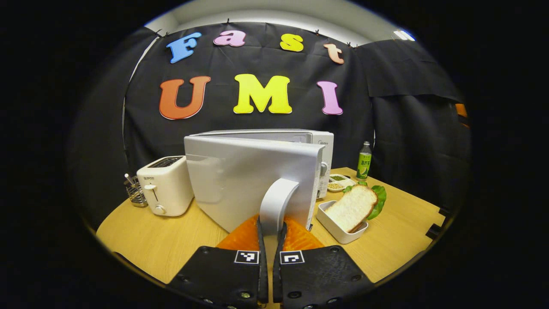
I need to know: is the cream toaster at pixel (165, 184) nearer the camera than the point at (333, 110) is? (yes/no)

Yes

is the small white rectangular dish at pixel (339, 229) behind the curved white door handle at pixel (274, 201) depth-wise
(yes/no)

Yes

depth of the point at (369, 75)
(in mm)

About 743 millimeters

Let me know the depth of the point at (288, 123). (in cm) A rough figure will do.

About 76 centimeters

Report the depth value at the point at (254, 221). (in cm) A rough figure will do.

About 12 centimeters

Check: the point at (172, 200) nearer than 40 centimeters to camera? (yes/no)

Yes

